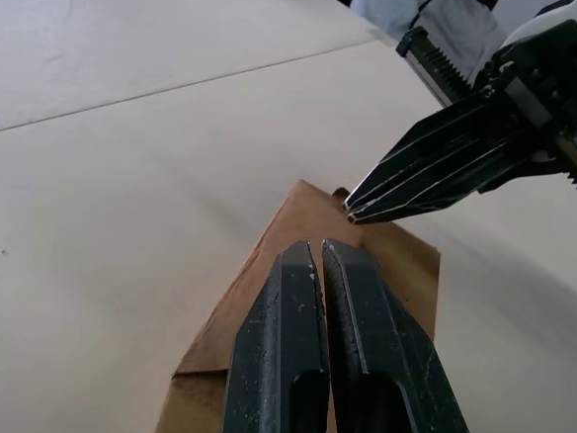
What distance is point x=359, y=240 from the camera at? ~5.2 inches
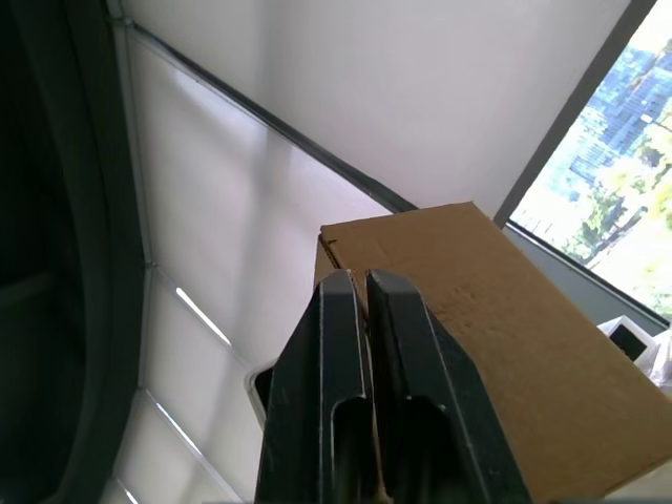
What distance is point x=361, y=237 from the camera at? ~5.5 inches
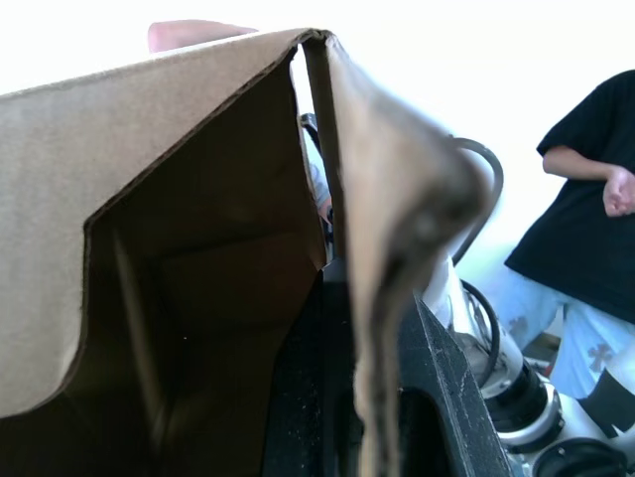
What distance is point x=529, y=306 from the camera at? ~39.4 inches
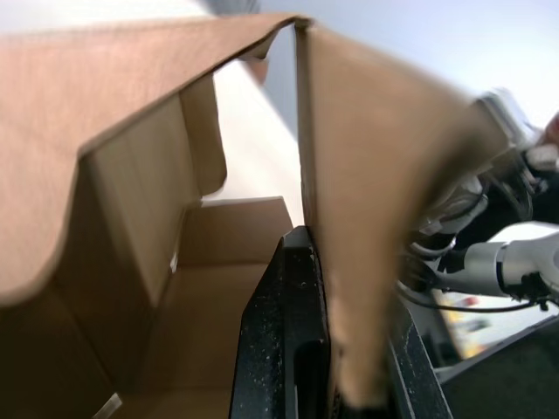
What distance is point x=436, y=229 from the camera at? ~14.8 inches
